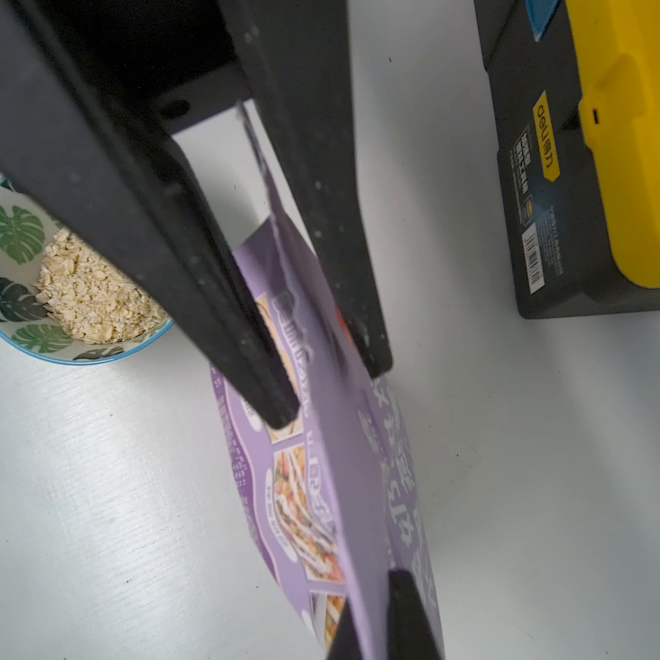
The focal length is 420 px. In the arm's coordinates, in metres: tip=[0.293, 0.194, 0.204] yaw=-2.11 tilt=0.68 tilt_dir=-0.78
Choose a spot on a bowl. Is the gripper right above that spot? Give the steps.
Bowl: at (12, 230)
Going straight down, the gripper lands at: (327, 490)
Gap right in the image ≈ -0.189 m
Gap up in the image ≈ 0.140 m
Image right, in the arm's axes = (cos(yaw), sin(yaw)) = (cos(-2.11), sin(-2.11)) = (-0.513, -0.858)
Image up, in the arm's axes = (-sin(yaw), cos(yaw)) = (0.858, -0.513)
Move = gap right * image right + gap up * image up = -0.189 * (-0.513, -0.858) + 0.140 * (0.858, -0.513) = (0.217, 0.090) m
Goal = tip + move = (0.293, 0.194) + (0.217, 0.090) = (0.510, 0.284) m
Distance to move = sqrt(0.217^2 + 0.090^2) = 0.235 m
Lined up (within 0.02 m)? 0.235 >= 0.02, so no
